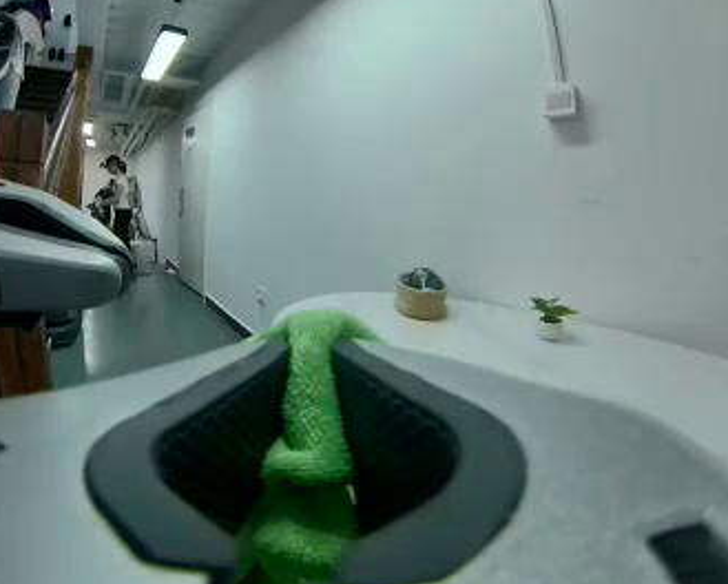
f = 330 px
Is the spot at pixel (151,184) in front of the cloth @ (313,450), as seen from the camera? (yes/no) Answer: no
